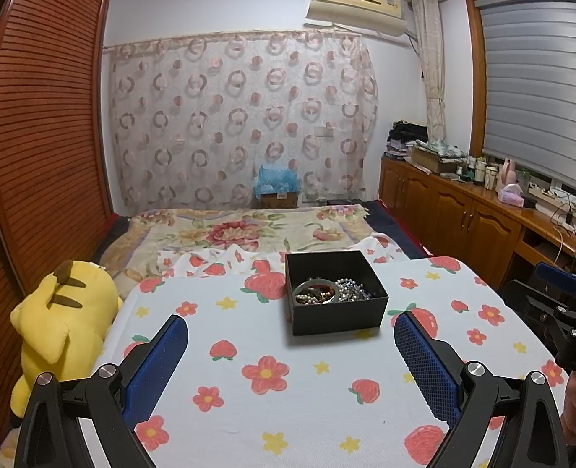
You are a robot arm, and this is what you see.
Prompt: Let me check the distance from the point at x=178, y=293 to the point at x=160, y=49. [feet]
Response: 7.1 ft.

Prompt: Let me check the distance from the point at x=322, y=110 to the point at x=187, y=358. [feet]
Response: 7.0 ft.

Prompt: Let me check the distance from the point at x=162, y=42 to the point at x=205, y=380. [feet]
Response: 7.7 ft.

Prompt: If I'm looking through this camera, how far away is the point at x=322, y=110 (feet)?
Response: 6.5 ft.

Prompt: What distance is the point at x=160, y=49 from the camera at (feet)?
Response: 5.0 ft.

Prompt: how far away is the point at x=187, y=358 from the camera in this shot
[feet]
Response: 0.9 ft.

